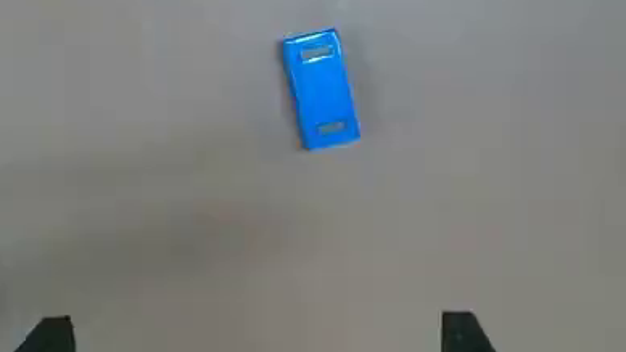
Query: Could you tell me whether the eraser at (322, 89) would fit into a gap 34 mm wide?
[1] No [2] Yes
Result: 1
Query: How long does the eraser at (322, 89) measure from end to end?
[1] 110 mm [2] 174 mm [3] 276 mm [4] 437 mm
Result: 1
